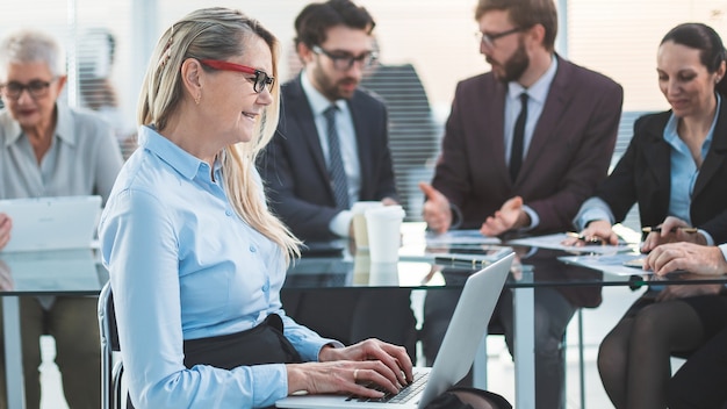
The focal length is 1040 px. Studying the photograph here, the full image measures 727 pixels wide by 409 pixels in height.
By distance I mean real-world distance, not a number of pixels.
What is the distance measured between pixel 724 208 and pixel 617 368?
621 millimetres

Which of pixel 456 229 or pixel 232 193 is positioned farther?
pixel 456 229

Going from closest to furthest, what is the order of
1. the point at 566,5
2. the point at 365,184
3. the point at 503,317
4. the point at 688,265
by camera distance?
the point at 688,265
the point at 503,317
the point at 365,184
the point at 566,5

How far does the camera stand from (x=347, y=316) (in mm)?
2910

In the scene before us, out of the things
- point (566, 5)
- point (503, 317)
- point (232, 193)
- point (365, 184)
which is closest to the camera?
point (232, 193)

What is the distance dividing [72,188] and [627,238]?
5.64ft

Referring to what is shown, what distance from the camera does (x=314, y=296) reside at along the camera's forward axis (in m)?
2.83

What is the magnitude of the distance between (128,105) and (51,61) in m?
1.99

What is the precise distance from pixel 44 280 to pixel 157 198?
832 millimetres

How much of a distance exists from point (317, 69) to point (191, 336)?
1796mm

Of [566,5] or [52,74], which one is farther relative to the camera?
[566,5]

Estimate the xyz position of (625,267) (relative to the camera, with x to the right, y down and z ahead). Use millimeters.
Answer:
(613, 148, 2424)

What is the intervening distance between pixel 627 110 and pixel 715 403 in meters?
3.03

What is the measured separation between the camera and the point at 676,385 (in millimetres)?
2506

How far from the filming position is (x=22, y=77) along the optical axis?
10.6 ft

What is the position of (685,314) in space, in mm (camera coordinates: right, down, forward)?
(809, 276, 2602)

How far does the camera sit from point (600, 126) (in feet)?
10.9

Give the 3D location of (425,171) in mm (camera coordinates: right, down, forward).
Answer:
(325, -173, 5422)

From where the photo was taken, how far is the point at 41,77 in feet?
10.6

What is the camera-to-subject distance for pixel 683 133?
120 inches

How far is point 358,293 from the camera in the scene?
117 inches

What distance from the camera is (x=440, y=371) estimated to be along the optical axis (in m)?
1.65

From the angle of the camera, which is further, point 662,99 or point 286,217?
point 662,99
